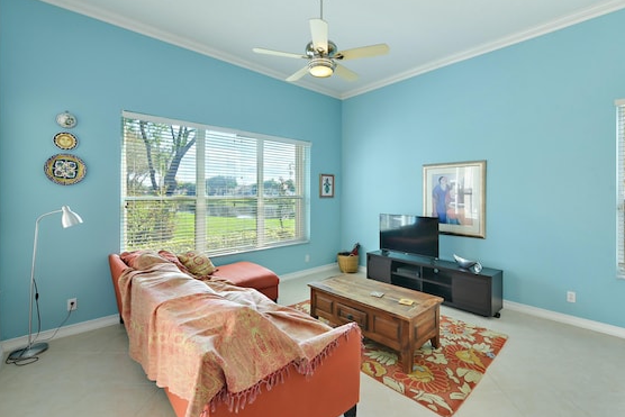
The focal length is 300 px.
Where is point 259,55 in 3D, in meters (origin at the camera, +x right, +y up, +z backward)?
(-0.71, 2.06, -3.97)

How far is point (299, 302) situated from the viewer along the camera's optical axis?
3767 mm

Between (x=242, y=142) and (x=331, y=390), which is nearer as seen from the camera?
(x=331, y=390)

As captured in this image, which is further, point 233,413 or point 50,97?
point 50,97

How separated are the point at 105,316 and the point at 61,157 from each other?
165 centimetres

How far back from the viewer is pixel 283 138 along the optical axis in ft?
15.3

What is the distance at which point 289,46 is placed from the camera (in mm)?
3698

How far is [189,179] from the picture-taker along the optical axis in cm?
378

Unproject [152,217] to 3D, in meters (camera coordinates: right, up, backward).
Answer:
(-1.84, -0.10, -3.50)

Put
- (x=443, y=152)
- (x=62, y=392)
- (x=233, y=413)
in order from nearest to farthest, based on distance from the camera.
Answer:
(x=233, y=413)
(x=62, y=392)
(x=443, y=152)

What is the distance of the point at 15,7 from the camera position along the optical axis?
267 cm

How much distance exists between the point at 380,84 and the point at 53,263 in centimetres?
477

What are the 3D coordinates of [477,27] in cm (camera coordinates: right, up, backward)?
(185, 203, -321)

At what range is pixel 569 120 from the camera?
3.05 meters

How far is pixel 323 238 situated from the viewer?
5.28 m

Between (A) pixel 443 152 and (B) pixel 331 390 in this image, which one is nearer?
(B) pixel 331 390

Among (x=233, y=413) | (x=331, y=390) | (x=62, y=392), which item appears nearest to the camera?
(x=233, y=413)

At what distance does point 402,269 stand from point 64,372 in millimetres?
3610

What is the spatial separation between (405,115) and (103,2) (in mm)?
3862

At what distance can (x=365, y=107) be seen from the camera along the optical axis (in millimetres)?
5063

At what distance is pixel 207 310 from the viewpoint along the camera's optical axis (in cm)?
149

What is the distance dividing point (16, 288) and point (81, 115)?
169cm

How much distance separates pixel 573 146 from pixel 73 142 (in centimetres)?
509
